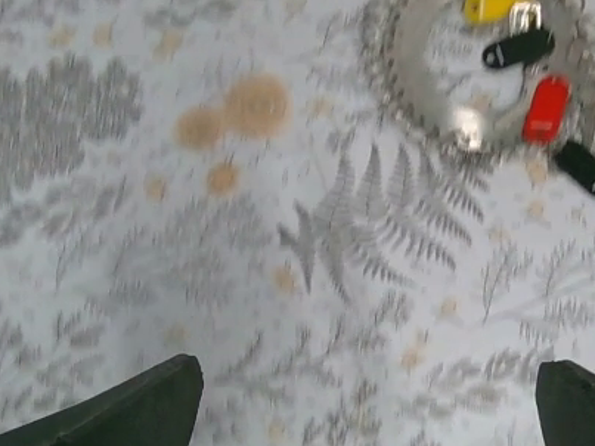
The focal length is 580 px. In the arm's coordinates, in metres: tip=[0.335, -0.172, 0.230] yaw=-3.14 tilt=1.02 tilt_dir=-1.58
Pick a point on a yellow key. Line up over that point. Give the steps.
Yellow key: at (486, 5)
Where the gripper would land: (361, 379)
Gap right in the picture ≈ 0.083 m
Gap up in the picture ≈ 0.254 m
Picture right, in the arm's axes = (cos(yaw), sin(yaw)) = (cos(-3.14), sin(-3.14)) = (-1.000, -0.002)
Picture up, in the arm's axes = (-sin(yaw), cos(yaw)) = (0.002, -1.000)
Move = gap right * picture right + gap up * picture up = 0.083 * (-1.000, -0.002) + 0.254 * (0.002, -1.000) = (-0.082, -0.254) m
Goal = tip + move = (0.335, -0.172) + (-0.082, -0.254) = (0.253, -0.426) m
Distance to move = sqrt((-0.082)^2 + (-0.254)^2) = 0.267 m
Lined up to begin with (within 0.02 m)? 0.267 >= 0.02, so no
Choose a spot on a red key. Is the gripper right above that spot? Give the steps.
Red key: at (551, 93)
Where the gripper would land: (361, 379)
Gap right in the picture ≈ 0.122 m
Gap up in the picture ≈ 0.185 m
Picture right, in the arm's axes = (cos(yaw), sin(yaw)) = (cos(-3.14), sin(-3.14)) = (-1.000, -0.002)
Picture up, in the arm's axes = (-sin(yaw), cos(yaw)) = (0.002, -1.000)
Move = gap right * picture right + gap up * picture up = 0.122 * (-1.000, -0.002) + 0.185 * (0.002, -1.000) = (-0.122, -0.185) m
Goal = tip + move = (0.335, -0.172) + (-0.122, -0.185) = (0.213, -0.357) m
Distance to move = sqrt((-0.122)^2 + (-0.185)^2) = 0.222 m
Lined up (within 0.02 m)? 0.222 >= 0.02, so no
